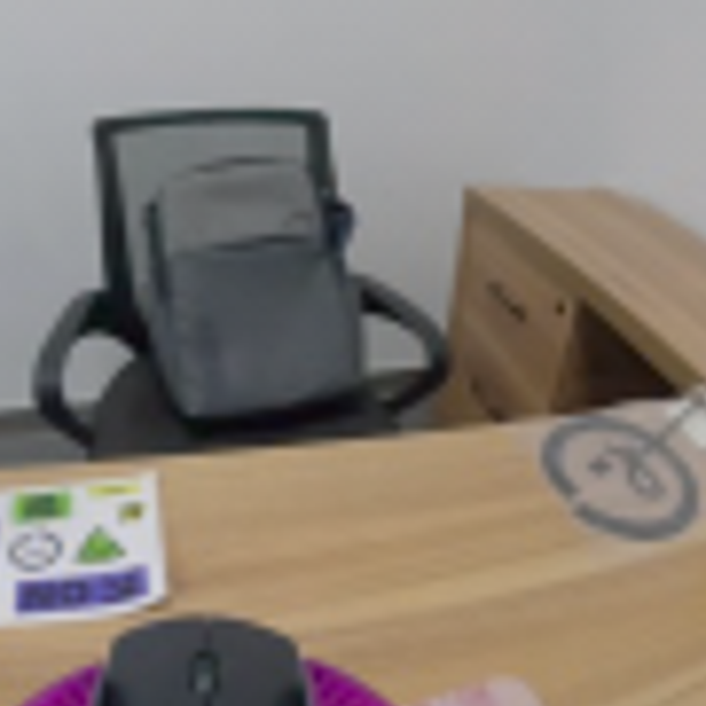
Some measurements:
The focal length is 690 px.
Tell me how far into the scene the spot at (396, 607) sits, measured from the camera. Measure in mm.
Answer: roughly 431 millimetres
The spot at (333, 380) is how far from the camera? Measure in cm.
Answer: roughly 106.3 centimetres
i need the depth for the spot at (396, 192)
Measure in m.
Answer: roughly 1.658 metres
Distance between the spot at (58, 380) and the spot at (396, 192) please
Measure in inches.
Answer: roughly 40.0 inches
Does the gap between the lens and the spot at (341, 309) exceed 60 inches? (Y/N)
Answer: N
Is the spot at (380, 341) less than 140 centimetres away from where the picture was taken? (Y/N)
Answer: N
